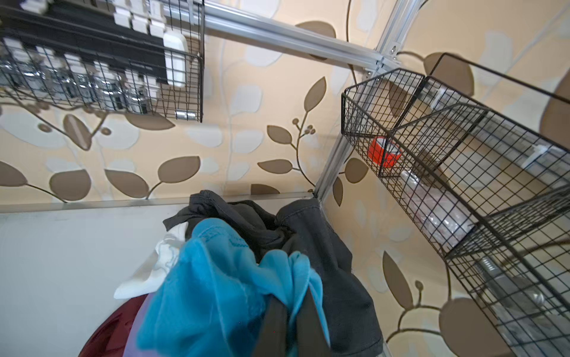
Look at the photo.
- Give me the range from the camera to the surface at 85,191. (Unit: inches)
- 18.4 in, roughly.
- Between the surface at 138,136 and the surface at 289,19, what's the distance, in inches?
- I get 14.9 in.
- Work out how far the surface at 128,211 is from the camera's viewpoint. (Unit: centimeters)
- Its depth is about 47.7 cm.
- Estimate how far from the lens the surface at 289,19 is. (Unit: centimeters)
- About 36.4 cm from the camera.
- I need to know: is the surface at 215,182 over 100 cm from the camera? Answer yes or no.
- no
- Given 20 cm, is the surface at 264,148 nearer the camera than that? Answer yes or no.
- no
